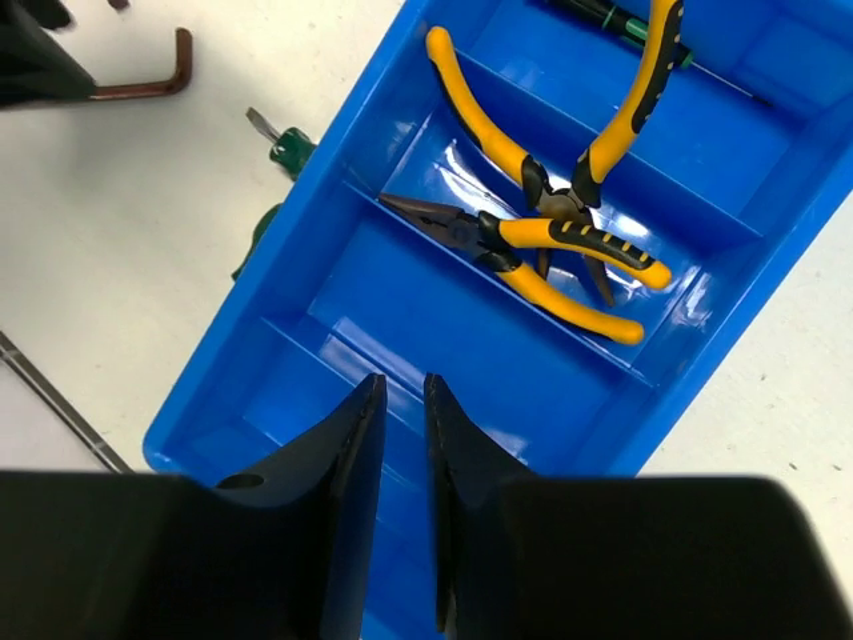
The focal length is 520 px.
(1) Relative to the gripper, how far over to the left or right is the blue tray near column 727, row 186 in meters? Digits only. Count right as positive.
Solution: 0.170
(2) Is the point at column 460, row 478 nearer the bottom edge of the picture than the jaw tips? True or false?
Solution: True
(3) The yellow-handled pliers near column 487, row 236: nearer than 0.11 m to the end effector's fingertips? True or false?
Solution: False
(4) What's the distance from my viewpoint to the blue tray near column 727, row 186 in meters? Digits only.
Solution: 0.284
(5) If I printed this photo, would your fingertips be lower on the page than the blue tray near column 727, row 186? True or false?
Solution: True
